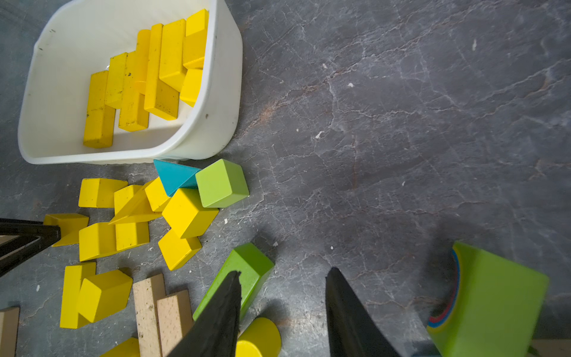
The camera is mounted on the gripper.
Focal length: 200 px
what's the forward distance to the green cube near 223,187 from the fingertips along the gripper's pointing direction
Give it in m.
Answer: 0.076 metres
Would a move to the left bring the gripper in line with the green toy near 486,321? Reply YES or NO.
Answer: NO
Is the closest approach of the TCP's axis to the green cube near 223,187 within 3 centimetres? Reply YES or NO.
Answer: NO
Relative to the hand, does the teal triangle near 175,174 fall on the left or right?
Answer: left
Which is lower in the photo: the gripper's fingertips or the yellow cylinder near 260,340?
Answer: the yellow cylinder near 260,340
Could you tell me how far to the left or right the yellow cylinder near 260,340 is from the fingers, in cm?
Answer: left by 1.5 centimetres
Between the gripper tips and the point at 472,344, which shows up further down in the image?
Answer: the point at 472,344
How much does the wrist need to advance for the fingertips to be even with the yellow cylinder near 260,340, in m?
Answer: 0.015 metres
